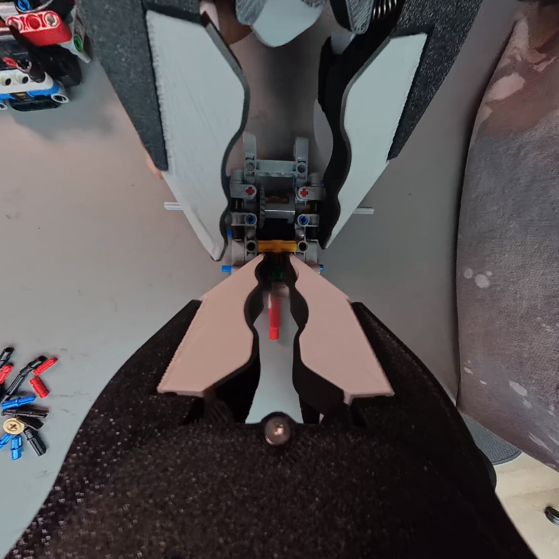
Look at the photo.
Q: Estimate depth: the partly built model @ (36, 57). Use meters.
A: 0.116 meters
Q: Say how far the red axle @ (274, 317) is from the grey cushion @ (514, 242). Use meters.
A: 0.153 meters
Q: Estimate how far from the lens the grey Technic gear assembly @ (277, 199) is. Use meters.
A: 0.146 meters
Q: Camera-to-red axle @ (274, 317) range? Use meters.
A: 0.163 meters
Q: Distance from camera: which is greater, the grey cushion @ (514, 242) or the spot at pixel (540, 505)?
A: the spot at pixel (540, 505)
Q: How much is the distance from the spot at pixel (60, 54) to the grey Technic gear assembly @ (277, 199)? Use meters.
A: 0.138 meters
